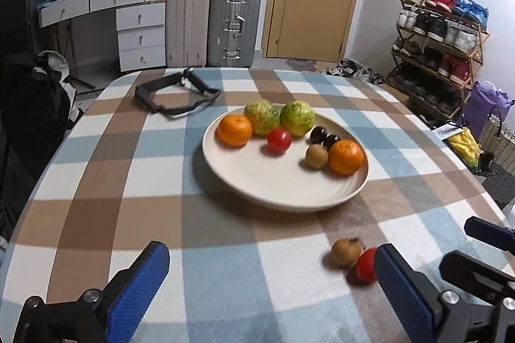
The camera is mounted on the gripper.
1.9 in wide hole, the red tomato @ (278, 141) pass or not
True or false? True
how far is it the plate @ (278, 182) to the red tomato @ (278, 141)
Round it. Reply in plain English. Looks like 2 in.
